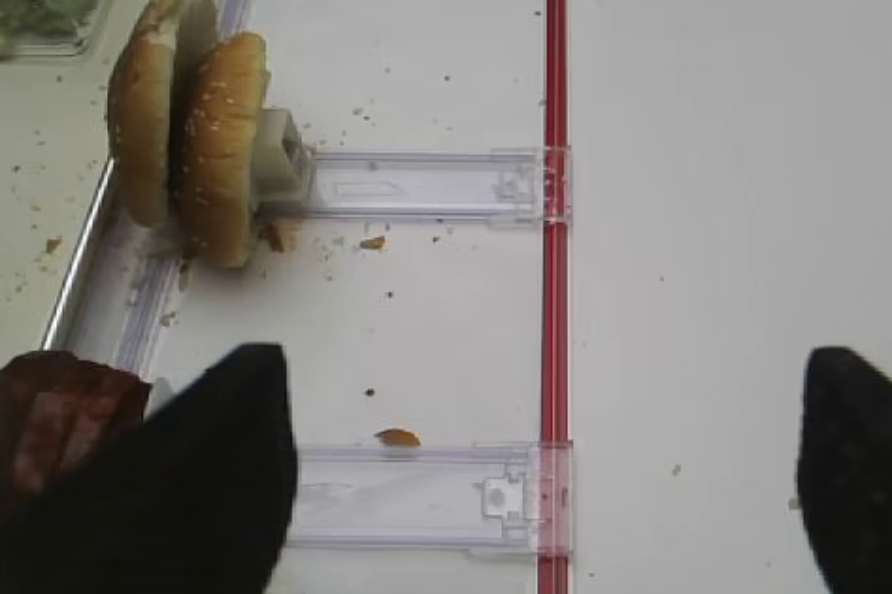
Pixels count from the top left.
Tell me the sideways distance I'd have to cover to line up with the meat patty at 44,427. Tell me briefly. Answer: It's 15.2 centimeters left.
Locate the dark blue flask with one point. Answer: I can't answer that: there isn't a dark blue flask in the photo.
